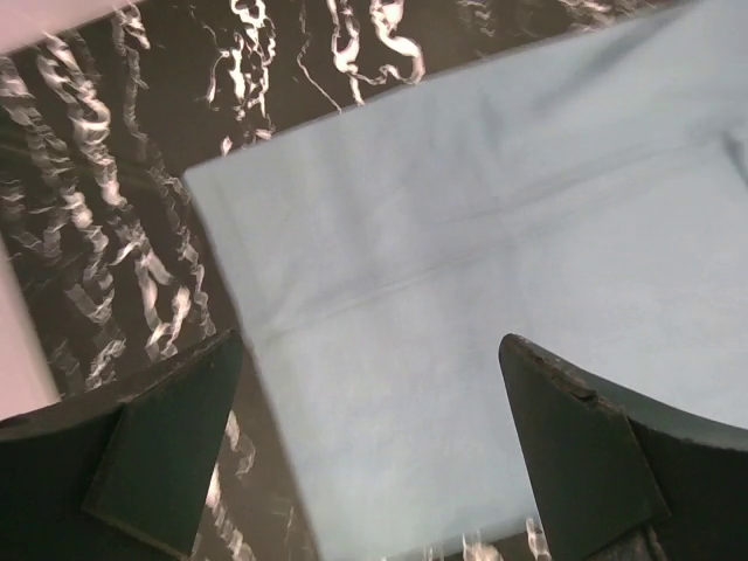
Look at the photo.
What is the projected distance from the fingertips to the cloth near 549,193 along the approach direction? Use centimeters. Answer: Roughly 20.5 centimeters ahead of the tips.
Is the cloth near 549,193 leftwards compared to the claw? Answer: nope
